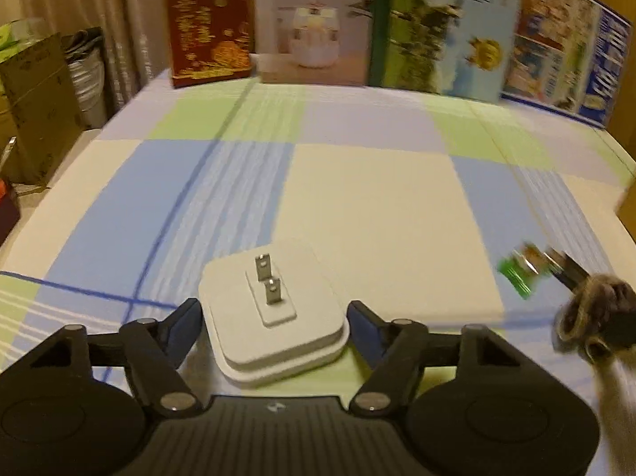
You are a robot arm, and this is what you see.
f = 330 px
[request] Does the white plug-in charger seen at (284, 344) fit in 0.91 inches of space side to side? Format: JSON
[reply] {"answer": false}
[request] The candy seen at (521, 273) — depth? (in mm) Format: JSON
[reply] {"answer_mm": 171}
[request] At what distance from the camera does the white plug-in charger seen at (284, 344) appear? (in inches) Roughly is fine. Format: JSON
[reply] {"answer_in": 5}
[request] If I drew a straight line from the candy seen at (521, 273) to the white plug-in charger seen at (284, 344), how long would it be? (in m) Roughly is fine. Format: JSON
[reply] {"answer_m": 0.16}
